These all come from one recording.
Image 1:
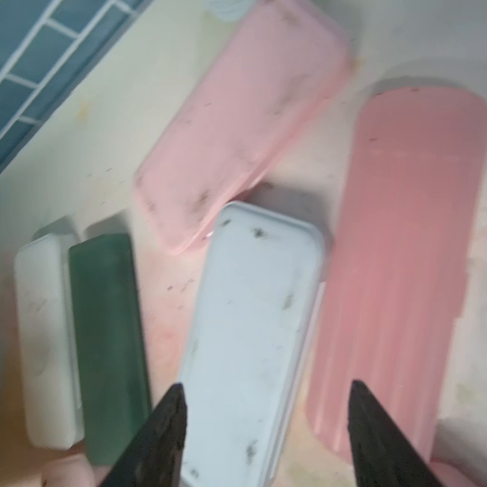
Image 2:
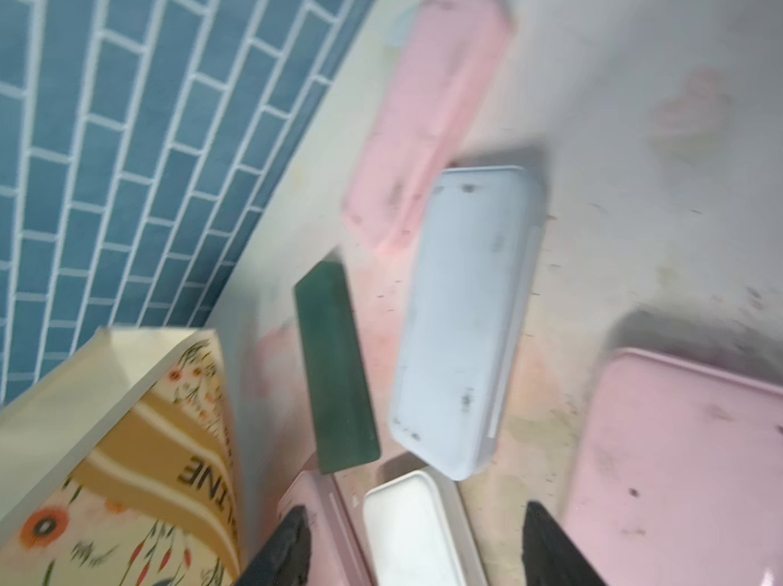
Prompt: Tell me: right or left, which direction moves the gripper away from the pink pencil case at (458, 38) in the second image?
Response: left

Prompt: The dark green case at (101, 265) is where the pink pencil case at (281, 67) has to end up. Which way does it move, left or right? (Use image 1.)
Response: left

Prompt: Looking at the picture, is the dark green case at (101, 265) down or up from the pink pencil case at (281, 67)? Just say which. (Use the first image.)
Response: down

